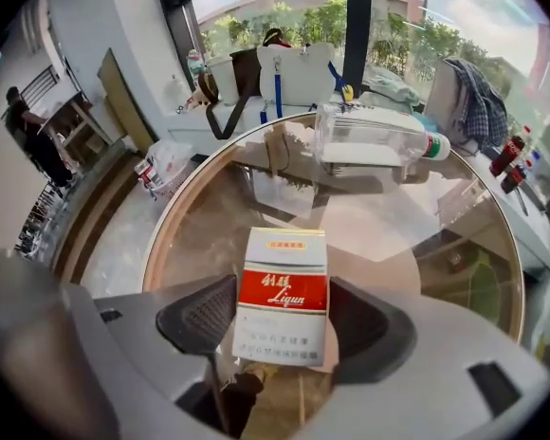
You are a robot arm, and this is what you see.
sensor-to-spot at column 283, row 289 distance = 3.1 inches
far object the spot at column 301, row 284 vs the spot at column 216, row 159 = The spot at column 216, row 159
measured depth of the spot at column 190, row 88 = 23.2 inches
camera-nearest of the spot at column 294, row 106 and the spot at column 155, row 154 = The spot at column 294, row 106
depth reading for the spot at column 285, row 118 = 8.7 inches
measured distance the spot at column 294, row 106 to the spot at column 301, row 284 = 18.6 inches
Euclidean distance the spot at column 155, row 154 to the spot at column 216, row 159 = 22.7 inches
